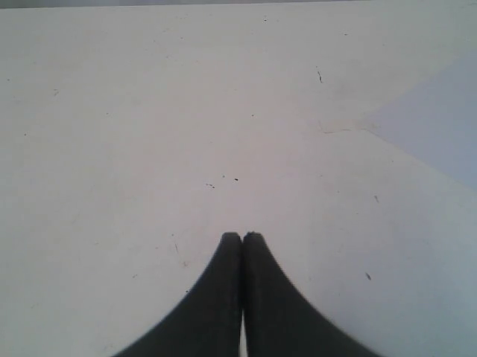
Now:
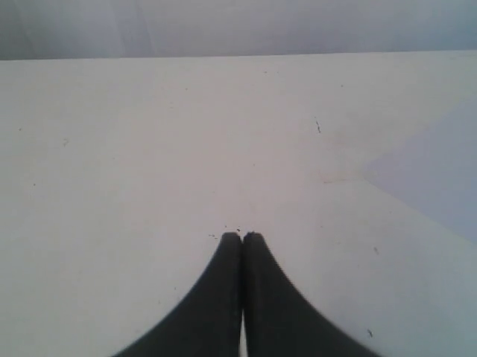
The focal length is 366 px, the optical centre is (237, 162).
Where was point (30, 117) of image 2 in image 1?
[19, 68]
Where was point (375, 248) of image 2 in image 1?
[374, 197]
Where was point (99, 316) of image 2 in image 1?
[96, 263]
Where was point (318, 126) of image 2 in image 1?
[319, 76]
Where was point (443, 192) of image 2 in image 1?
[446, 141]
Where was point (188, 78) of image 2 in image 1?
[183, 27]
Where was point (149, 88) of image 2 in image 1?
[142, 37]
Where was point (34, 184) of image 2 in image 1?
[25, 135]
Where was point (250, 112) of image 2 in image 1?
[248, 62]
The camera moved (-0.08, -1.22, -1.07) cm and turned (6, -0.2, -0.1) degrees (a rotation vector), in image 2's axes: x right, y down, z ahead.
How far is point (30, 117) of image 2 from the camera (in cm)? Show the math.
Same point in image 1: (19, 68)
Lens distortion: small
Corrected for the turn = (19, 68) rotated by (-6, 0.2, 0.1) degrees = (25, 108)
Parallax in y = 108 − 117 = -9 px, too small to triangulate
Depth ≈ 53.4 cm
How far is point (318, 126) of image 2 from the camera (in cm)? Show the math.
Same point in image 1: (319, 76)
Lens distortion: small
Corrected for the turn = (319, 76) rotated by (-6, 0.2, 0.1) degrees = (319, 116)
Parallax in y = 116 − 126 = -10 px
Pixels from centre = 116 − 162 = -46 px
Depth = (focal length × move down − pixels from centre × move ahead) ÷ parallax = (366 × (-1.22) − (-46) × (-1.07)) ÷ (-10) = (-446.52 − 49.22) ÷ (-10) = -495.74 ÷ (-10) = 49.6 cm
